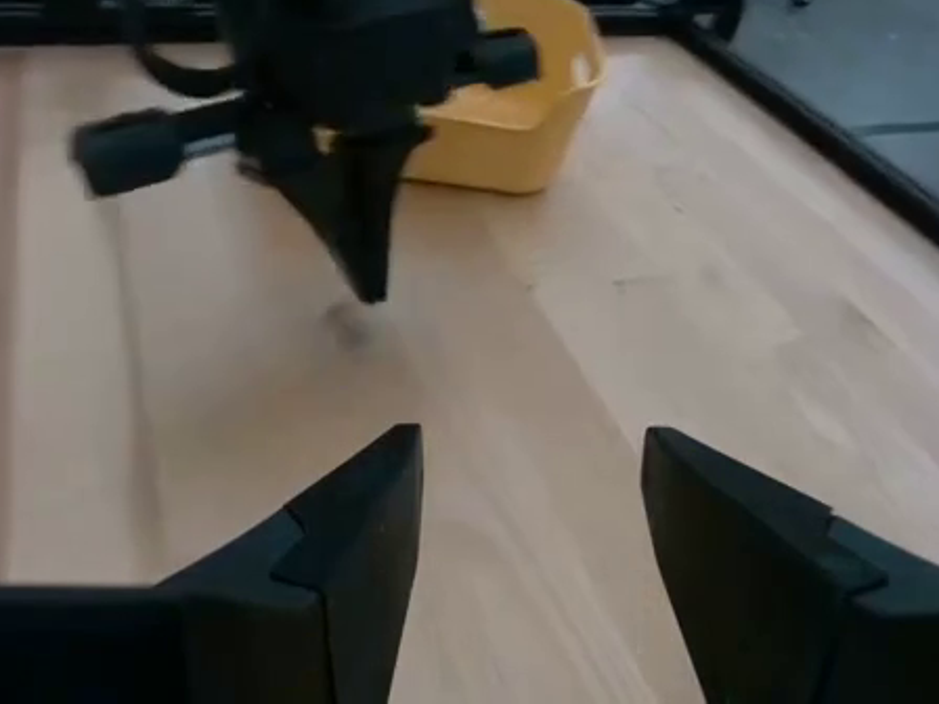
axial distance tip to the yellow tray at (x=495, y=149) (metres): 0.29
